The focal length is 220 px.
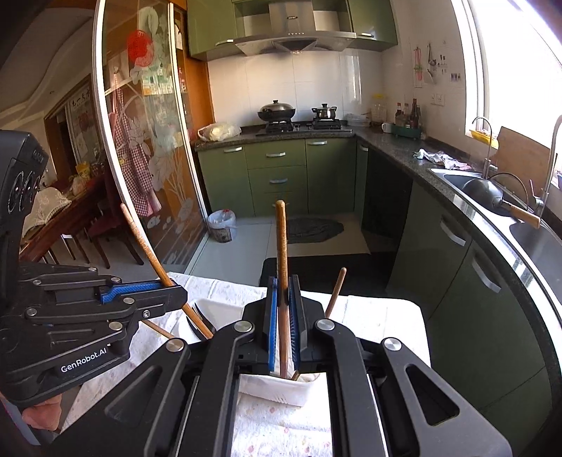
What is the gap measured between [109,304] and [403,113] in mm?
1854

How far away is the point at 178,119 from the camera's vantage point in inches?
52.12

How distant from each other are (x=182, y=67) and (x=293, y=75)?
3.313 feet

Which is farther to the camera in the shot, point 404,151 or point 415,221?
point 404,151

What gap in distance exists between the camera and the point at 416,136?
4.144ft

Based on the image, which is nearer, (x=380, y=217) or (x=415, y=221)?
(x=415, y=221)

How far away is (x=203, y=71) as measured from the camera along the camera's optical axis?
157.3 cm

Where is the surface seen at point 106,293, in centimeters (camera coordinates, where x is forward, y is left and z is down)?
(10.2, 11.0, 3.9)

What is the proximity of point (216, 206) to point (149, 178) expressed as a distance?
827 mm

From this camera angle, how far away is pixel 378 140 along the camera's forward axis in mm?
1183

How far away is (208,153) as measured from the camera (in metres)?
1.59

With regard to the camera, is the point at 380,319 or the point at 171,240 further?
the point at 171,240

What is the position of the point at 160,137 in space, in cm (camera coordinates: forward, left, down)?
(114.3, 76.3, -60.8)

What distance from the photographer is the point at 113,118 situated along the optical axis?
713mm

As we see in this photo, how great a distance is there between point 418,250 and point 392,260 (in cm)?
29.6

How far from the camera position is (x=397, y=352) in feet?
0.20

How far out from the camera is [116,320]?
0.254ft
